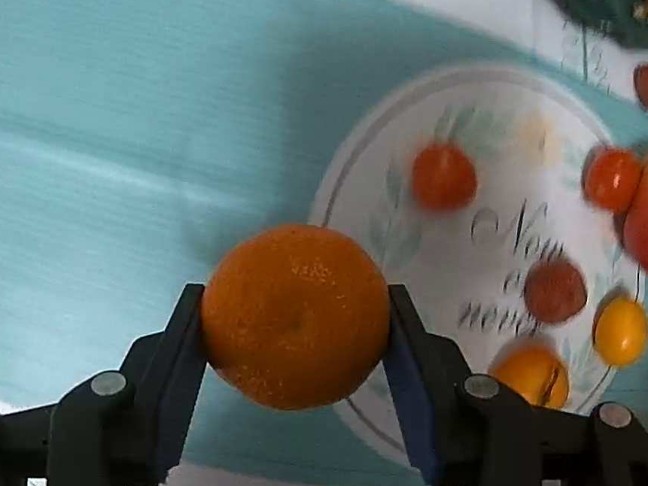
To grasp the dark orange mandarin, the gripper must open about 0.043 metres.
